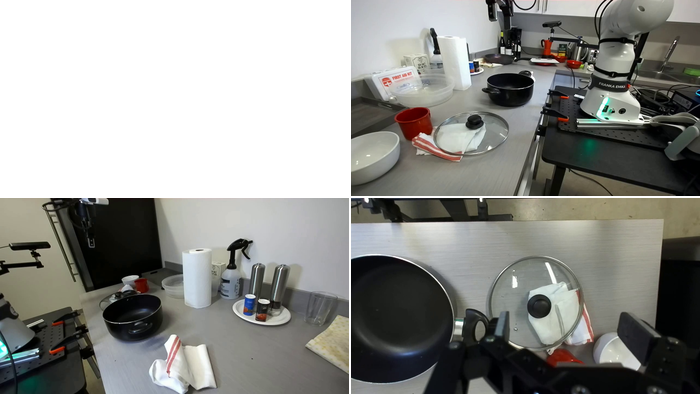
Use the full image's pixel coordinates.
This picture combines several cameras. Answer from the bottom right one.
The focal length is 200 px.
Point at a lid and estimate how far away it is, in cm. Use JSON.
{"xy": [514, 299], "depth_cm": 51.8}
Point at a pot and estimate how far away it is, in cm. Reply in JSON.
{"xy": [400, 307], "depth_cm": 46.8}
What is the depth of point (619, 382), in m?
0.087
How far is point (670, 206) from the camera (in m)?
1.500
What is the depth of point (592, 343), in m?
0.587
